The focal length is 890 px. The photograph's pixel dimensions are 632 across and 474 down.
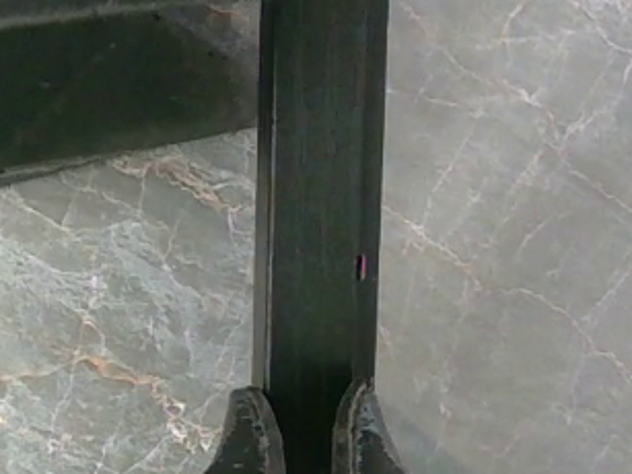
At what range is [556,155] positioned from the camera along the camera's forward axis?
0.694 ft

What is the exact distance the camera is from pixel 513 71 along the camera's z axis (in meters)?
0.210

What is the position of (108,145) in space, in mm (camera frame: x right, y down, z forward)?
(-42, -18, 185)

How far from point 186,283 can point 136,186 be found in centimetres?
2.4

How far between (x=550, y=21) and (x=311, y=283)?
0.105 m

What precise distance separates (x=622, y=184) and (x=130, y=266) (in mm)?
117

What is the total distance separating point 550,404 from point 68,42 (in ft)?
0.448

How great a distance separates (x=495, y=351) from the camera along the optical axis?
211 mm

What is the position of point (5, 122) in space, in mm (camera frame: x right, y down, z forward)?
(-61, -22, 178)

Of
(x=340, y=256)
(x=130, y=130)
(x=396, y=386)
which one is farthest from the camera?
(x=396, y=386)

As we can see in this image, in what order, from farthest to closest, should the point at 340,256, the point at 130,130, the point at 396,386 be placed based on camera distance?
the point at 396,386
the point at 130,130
the point at 340,256

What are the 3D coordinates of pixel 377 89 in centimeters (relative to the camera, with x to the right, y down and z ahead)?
(1.0, -2.3, 14.6)

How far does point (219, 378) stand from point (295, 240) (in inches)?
2.87

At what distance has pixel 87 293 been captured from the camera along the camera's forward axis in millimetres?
201

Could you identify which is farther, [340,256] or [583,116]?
[583,116]

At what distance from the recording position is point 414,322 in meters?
0.209

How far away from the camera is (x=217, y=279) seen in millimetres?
204

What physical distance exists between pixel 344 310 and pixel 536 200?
0.281 ft

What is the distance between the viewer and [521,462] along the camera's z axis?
0.213m

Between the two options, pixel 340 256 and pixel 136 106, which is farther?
pixel 136 106

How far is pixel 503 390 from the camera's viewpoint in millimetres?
212

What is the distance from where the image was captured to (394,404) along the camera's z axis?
20.9cm

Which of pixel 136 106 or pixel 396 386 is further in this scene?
pixel 396 386
